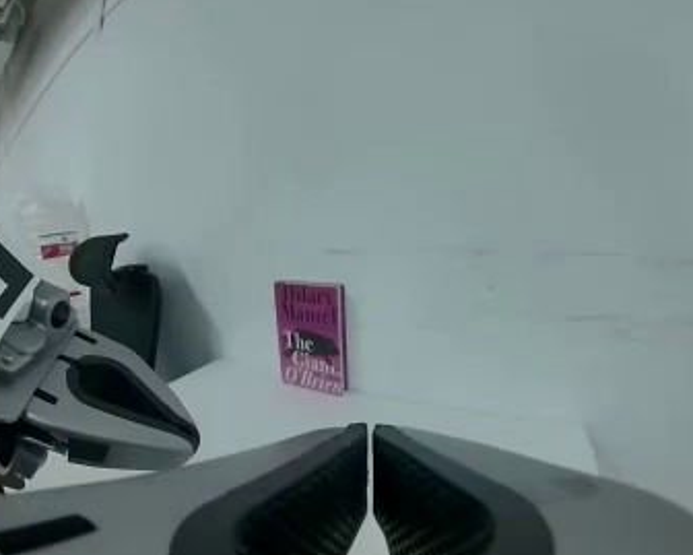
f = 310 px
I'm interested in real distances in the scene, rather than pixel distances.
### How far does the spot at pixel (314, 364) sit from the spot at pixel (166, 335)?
62.3 centimetres or so.

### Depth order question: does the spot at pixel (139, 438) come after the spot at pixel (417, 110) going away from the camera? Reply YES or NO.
NO

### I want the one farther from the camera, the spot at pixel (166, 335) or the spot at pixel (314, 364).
The spot at pixel (166, 335), it's more distant.

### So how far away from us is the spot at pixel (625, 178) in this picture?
It's roughly 37.1 centimetres from the lens.

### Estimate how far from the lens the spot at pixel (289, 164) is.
Maybe 64.6 centimetres.

